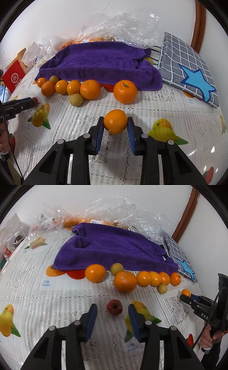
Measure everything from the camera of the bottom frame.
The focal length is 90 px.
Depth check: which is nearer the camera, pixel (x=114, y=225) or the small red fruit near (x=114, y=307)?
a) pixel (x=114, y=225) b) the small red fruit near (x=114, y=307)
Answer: b) the small red fruit near (x=114, y=307)
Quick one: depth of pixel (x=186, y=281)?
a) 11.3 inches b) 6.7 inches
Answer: a) 11.3 inches
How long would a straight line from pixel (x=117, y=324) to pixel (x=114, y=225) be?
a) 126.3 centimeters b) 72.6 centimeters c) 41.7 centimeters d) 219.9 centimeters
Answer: c) 41.7 centimeters
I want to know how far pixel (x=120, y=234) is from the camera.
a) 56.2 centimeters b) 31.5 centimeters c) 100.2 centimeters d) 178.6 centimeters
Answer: b) 31.5 centimeters
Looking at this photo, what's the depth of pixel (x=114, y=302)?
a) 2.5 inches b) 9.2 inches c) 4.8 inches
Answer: c) 4.8 inches
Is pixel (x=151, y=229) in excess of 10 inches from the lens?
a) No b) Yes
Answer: b) Yes
